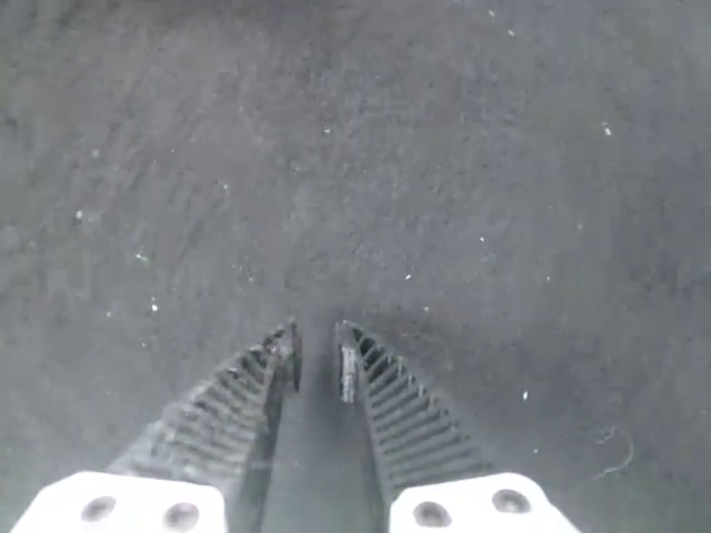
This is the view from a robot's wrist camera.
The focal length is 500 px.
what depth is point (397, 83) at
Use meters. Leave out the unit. 0.138
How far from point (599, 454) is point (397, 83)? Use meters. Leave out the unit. 0.113
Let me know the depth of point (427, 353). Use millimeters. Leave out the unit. 134
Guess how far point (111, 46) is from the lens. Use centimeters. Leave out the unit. 13.7
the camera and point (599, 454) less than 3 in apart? no
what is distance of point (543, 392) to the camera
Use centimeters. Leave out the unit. 13.5
